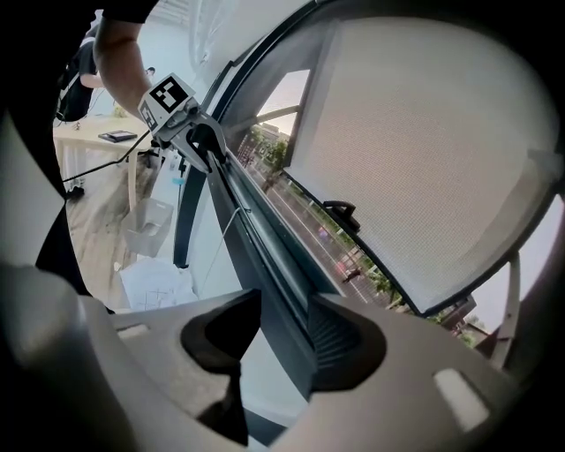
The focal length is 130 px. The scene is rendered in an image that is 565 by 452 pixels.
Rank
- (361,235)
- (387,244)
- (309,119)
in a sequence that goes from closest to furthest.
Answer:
(387,244) < (361,235) < (309,119)

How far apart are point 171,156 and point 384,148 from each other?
291.4 centimetres

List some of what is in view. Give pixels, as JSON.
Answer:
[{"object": "mesh", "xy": [424, 141]}]

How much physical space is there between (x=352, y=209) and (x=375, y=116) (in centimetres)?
29.7

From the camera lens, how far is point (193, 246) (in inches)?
27.15

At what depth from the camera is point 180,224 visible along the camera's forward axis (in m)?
0.610

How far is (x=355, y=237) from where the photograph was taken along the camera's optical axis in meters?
0.399

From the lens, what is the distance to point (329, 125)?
16.01 inches

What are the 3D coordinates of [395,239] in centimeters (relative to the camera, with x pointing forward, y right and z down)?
(30.8, 31.7, 4.2)

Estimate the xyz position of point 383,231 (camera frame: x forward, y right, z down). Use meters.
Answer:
(0.337, 0.294, 0.020)

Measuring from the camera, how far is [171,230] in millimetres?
885

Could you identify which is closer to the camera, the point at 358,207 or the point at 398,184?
the point at 398,184

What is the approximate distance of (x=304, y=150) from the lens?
53.6 cm

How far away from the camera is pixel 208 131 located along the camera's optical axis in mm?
222

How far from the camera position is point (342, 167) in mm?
414

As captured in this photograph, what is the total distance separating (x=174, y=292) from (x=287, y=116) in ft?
3.375

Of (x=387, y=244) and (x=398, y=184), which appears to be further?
(x=387, y=244)

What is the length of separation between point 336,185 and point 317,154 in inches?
6.03
